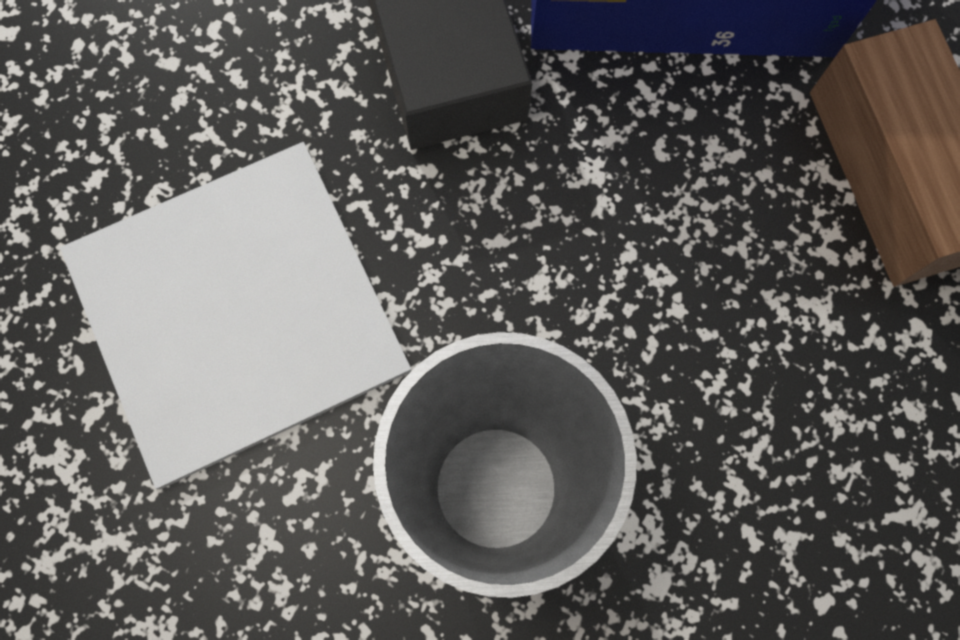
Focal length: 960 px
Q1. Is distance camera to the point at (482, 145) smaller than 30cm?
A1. No.

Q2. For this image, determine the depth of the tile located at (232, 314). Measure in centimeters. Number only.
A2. 36.5

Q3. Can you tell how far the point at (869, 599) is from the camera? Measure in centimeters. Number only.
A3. 34.6

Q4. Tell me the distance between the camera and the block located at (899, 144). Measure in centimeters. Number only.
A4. 34.9

